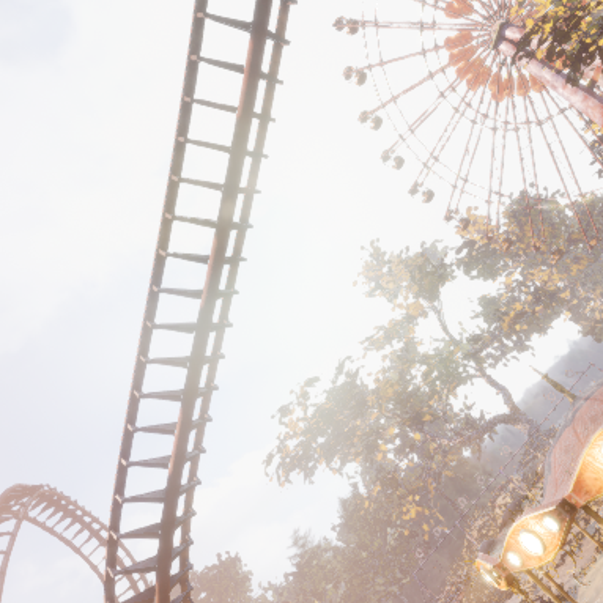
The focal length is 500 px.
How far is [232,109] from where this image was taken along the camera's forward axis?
1113 cm

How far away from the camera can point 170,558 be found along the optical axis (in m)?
13.7

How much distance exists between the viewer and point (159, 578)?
13607mm

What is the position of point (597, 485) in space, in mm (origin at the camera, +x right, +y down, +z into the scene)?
(4200, 2567, 7277)

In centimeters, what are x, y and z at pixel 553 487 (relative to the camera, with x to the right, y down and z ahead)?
(485, 351, 990)

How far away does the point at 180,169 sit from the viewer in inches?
459

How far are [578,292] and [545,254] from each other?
9.43 metres

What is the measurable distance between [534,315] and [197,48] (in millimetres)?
58269

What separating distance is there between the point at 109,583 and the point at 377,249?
199 feet

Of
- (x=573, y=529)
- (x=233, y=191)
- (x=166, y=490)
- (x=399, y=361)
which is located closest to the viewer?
(x=233, y=191)

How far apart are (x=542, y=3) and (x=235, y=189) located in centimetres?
2413

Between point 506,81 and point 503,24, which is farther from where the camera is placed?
point 506,81

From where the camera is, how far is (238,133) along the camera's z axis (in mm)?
11180

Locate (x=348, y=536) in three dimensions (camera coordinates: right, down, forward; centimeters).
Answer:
(743, 3597, 8150)

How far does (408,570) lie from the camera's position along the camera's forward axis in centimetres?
7859

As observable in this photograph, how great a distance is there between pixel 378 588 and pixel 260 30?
81837 millimetres

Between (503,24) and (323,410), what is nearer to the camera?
(503,24)

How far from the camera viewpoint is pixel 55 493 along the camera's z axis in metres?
31.0

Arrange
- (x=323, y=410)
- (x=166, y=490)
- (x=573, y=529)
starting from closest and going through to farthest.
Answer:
(x=166, y=490) < (x=573, y=529) < (x=323, y=410)

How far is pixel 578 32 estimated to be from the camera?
2480 cm

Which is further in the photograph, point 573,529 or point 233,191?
point 573,529

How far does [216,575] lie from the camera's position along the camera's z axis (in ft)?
255

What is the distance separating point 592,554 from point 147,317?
28.1 meters
